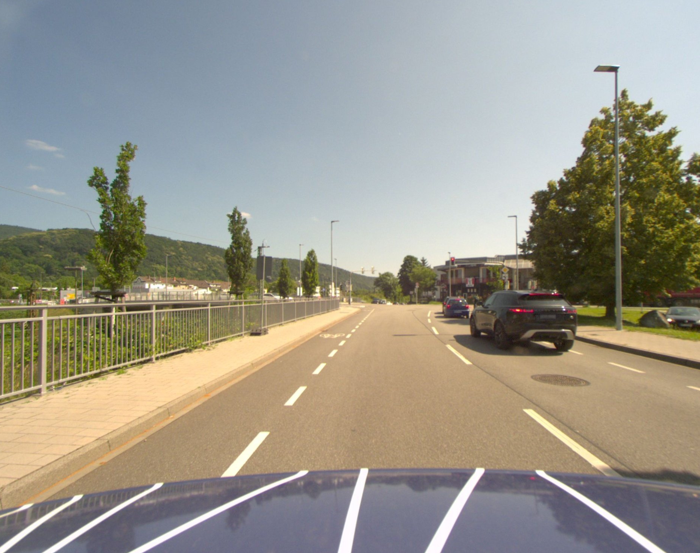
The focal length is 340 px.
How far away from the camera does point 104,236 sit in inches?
338

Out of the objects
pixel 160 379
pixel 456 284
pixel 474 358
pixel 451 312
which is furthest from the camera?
pixel 456 284

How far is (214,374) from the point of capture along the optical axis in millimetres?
7012

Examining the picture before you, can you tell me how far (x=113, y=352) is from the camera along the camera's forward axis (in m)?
6.60

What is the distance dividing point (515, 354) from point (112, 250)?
10.4 m

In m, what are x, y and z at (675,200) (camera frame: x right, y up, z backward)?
(14.68, 3.42, -15.03)

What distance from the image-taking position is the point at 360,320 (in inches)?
875

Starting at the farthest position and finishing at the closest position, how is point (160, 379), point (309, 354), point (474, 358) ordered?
point (309, 354) → point (474, 358) → point (160, 379)

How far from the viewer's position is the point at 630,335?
39.7 feet

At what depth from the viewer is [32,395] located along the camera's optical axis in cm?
570

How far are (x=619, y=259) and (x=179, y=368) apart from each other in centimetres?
1787

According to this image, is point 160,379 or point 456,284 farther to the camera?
point 456,284

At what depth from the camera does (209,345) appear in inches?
394

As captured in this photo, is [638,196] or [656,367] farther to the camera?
[638,196]

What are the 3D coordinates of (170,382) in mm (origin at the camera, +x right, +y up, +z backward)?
(-3313, -1972, -6395)

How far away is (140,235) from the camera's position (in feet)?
29.6

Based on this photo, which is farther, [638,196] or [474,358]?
[638,196]

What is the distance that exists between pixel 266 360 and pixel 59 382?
12.8ft

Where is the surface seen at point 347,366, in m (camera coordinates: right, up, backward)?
(-0.05, -2.16, -8.06)

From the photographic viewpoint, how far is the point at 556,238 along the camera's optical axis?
1792 centimetres

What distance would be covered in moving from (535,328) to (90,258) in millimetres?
10515

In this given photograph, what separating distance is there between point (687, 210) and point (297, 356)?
74.4ft

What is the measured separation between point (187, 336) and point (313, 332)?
647 cm
